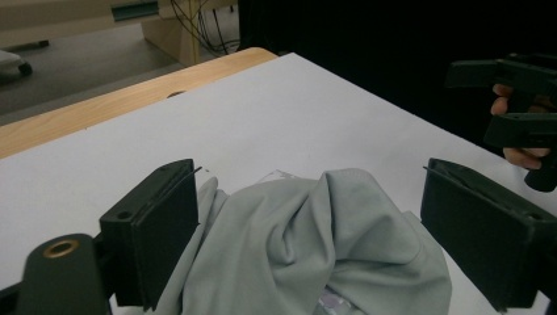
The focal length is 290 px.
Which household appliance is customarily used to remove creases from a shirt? A clothes iron
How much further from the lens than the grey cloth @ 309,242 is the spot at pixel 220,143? 0.172 metres
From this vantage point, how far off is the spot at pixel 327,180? 0.210 metres
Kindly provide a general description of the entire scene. A crumpled grey cloth lies on a white surface between two black gripper jaws. At the right, a person's fingers are visible around another black device. The background includes a wooden edge, some dark cables and a very dark area.
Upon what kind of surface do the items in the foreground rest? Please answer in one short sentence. They rest on a flat, white surface.
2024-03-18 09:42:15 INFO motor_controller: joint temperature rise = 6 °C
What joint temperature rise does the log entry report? 6 °C
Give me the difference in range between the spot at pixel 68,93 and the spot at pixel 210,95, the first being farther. 0.948 metres
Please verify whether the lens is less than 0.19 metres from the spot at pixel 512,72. No
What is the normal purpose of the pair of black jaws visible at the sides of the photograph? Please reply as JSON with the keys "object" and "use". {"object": "gripper jaws", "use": "grasping and holding objects"}
